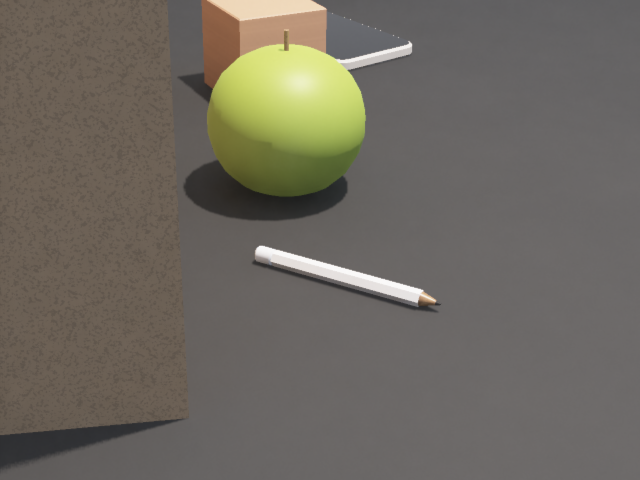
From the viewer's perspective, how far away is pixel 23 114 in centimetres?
31.4

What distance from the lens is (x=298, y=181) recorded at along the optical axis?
20.06 inches

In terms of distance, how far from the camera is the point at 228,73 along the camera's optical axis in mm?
514

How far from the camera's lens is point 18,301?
34.3 cm

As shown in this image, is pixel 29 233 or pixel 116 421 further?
pixel 116 421

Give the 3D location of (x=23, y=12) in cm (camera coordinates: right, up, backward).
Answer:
(-8.5, 6.5, -30.0)

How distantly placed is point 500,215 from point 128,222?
241 millimetres

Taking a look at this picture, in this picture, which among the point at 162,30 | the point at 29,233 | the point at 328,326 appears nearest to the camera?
the point at 162,30

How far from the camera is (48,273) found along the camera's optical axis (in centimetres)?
34.1

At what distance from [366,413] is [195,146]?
258 millimetres

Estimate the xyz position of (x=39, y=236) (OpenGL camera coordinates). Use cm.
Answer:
(-8.9, 0.1, -33.4)

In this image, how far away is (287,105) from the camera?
492mm

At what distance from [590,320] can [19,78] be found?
25.3cm

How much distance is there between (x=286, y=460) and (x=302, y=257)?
0.425ft

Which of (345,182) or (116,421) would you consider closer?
(116,421)

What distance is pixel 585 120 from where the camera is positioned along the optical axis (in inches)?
25.17

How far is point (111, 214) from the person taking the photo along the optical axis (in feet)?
1.097
